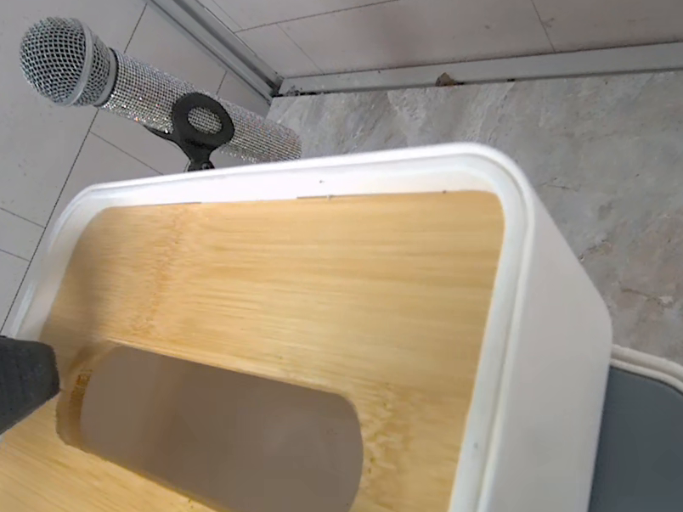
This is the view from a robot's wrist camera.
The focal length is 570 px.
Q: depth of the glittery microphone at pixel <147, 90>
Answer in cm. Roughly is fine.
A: 41
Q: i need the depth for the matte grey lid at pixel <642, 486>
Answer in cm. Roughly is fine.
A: 13
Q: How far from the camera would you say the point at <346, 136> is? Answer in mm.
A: 655
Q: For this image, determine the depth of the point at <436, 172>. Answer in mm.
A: 135
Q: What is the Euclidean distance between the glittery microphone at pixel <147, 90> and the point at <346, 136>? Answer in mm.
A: 282
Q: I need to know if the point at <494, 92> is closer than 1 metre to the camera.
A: yes
